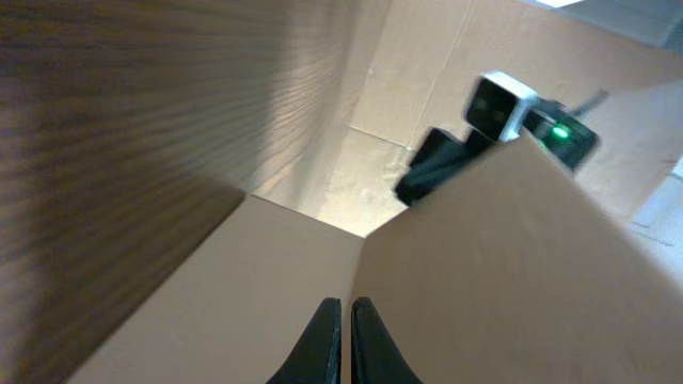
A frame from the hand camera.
Input: I'd like to know which is nearer the camera: the point at [89, 27] or the point at [115, 255]. Tell me briefly.
Output: The point at [89, 27].
Input: Compared with the point at [155, 241], is the point at [666, 60] farther from the camera?
Output: Yes.
Input: From this vantage point, how far off is the point at [152, 182]? Tell me briefly.
Output: Roughly 0.145 m.
Input: Please report the distance between the lens and the point at [657, 97]. Tell me briefly.
Output: Roughly 0.808 m from the viewpoint.
